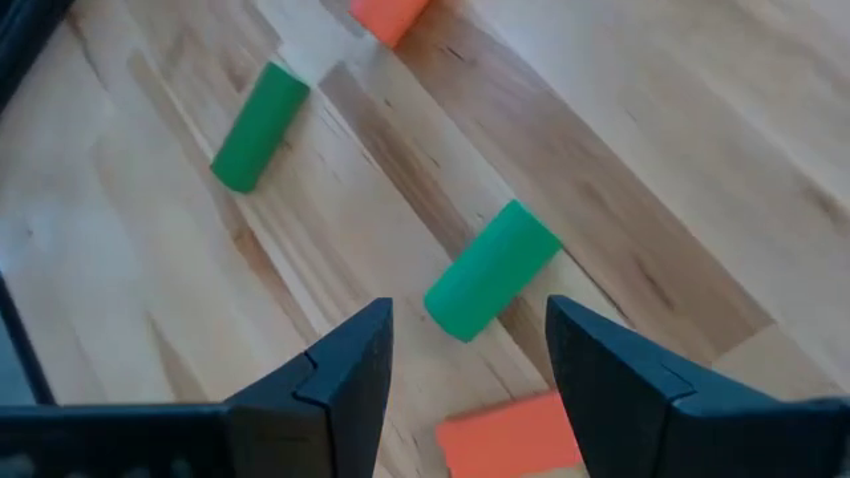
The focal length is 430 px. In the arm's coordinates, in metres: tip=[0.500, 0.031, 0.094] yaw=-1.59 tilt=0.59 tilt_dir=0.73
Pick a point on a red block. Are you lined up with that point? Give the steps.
Red block: at (513, 438)
Spot straight below the gripper: (542, 293)
Offset right in the image ≈ -0.011 m
Offset up in the image ≈ -0.062 m
Image right, in the arm's axes = (cos(yaw), sin(yaw)) = (cos(-1.59), sin(-1.59)) = (-0.019, -1.000)
Image up, in the arm's axes = (-sin(yaw), cos(yaw)) = (1.000, -0.019)
Move = offset right · image right + offset up · image up = -0.011 · (-0.019, -1.000) + (-0.062) · (1.000, -0.019) = (-0.062, 0.012) m
Target = tip + move = (0.500, 0.031) + (-0.062, 0.012) = (0.438, 0.043) m
Length of the move = √((-0.062)² + 0.012²) = 0.063 m
Lined up (within 0.02 m)? 0.063 ≥ 0.02, so no
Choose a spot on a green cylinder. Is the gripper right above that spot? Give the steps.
Green cylinder: at (492, 271)
Spot straight below the gripper: (542, 293)
Offset right in the image ≈ -0.017 m
Offset up in the image ≈ 0.010 m
Image right, in the arm's axes = (cos(yaw), sin(yaw)) = (cos(-1.59), sin(-1.59)) = (-0.019, -1.000)
Image up, in the arm's axes = (-sin(yaw), cos(yaw)) = (1.000, -0.019)
Move = offset right · image right + offset up · image up = -0.017 · (-0.019, -1.000) + 0.010 · (1.000, -0.019) = (0.010, 0.017) m
Target = tip + move = (0.500, 0.031) + (0.010, 0.017) = (0.510, 0.048) m
Length of the move = √(0.010² + 0.017²) = 0.01972 m
Lined up (within 0.02 m)? 0.01972 < 0.02, so yes
